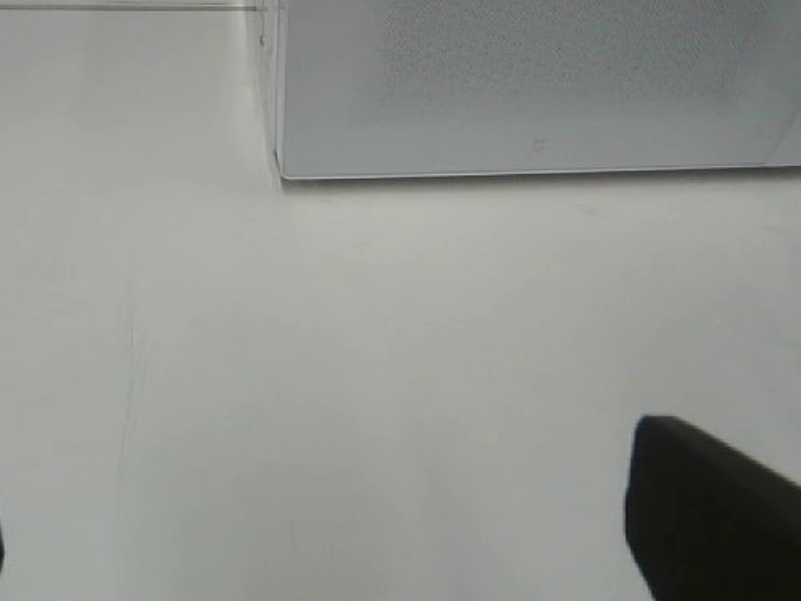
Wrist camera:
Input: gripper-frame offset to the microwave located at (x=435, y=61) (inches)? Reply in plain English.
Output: It needs 3.0 in right, 1.4 in up and 15.3 in forward.
